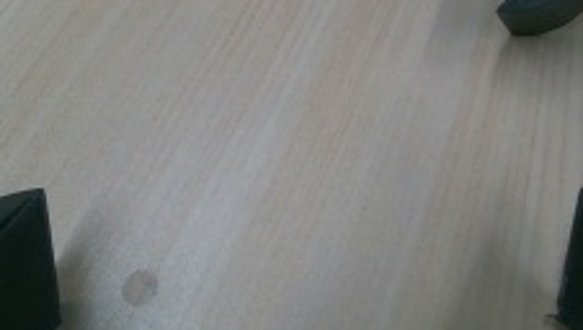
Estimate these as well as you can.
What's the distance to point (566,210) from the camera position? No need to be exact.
approx. 11cm

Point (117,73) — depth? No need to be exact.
approx. 12cm

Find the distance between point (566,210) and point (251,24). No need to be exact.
approx. 8cm

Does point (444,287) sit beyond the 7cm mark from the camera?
yep

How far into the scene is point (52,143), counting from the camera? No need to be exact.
approx. 11cm

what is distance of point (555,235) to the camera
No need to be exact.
approx. 11cm

